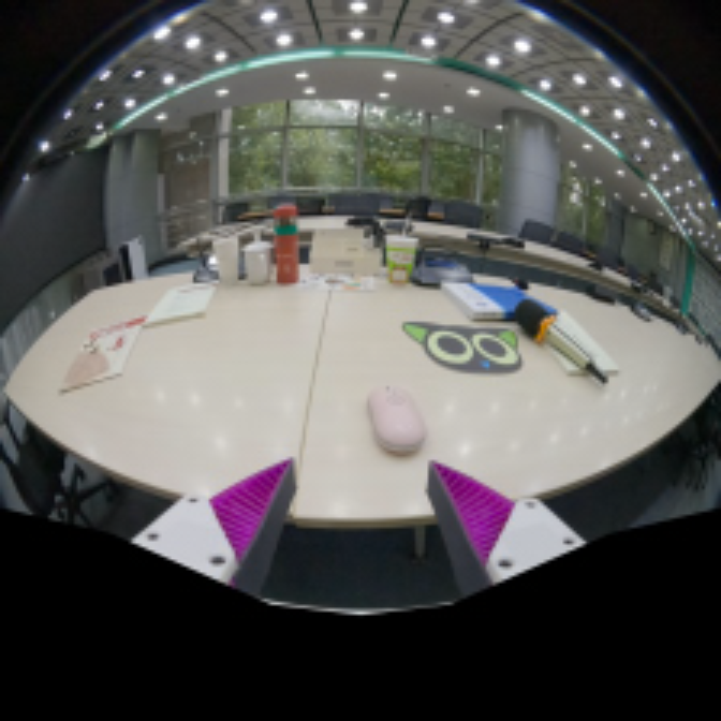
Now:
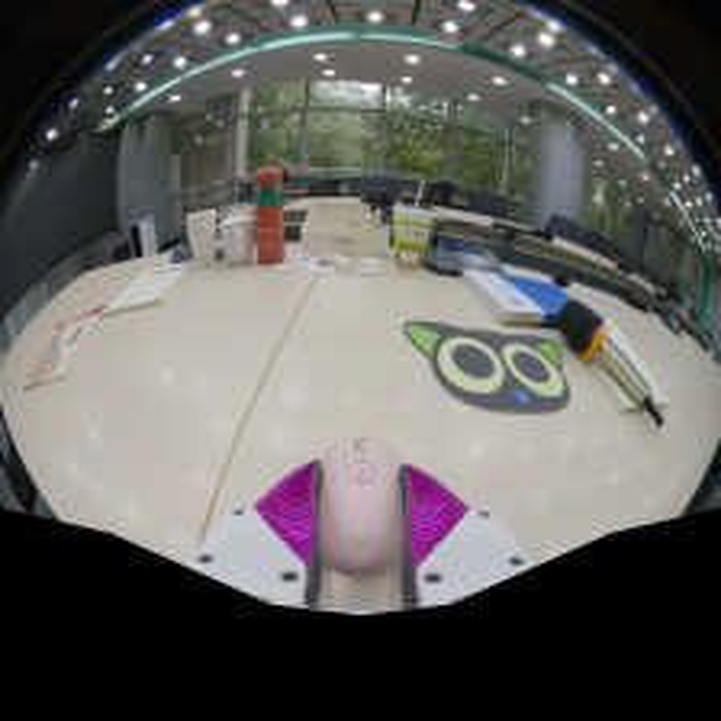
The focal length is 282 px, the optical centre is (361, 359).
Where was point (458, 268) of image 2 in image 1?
[438, 281]
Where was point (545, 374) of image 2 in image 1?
[503, 351]
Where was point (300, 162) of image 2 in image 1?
[281, 180]
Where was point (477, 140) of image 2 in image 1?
[452, 149]
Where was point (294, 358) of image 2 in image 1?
[333, 349]
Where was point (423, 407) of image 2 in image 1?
[421, 371]
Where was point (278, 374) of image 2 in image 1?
[325, 358]
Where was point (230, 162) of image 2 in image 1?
[213, 182]
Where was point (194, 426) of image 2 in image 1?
[276, 392]
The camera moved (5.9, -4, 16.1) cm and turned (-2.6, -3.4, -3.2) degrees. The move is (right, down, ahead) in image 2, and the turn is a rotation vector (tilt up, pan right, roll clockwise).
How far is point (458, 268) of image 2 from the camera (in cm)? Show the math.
Same point in image 1: (438, 281)
Lens distortion: too large to triangulate
Depth by eye ~ 58.1 cm
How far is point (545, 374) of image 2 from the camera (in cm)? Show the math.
Same point in image 1: (503, 351)
Lens distortion: too large to triangulate
Depth by eye ~ 31.3 cm
